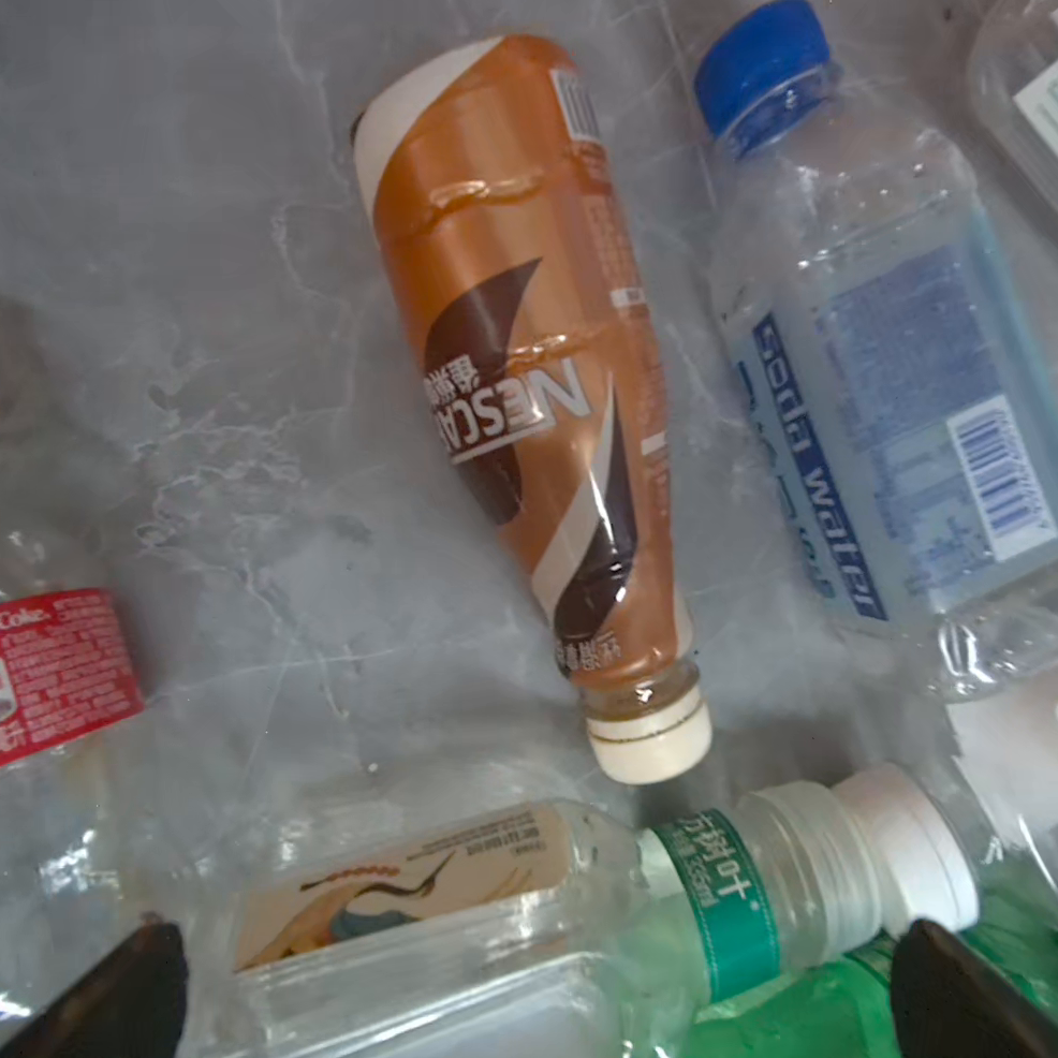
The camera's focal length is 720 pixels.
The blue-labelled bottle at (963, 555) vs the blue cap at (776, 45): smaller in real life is the blue cap.
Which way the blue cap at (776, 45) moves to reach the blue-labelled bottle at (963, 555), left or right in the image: right.
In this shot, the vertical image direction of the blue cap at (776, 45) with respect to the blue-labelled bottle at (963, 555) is up.
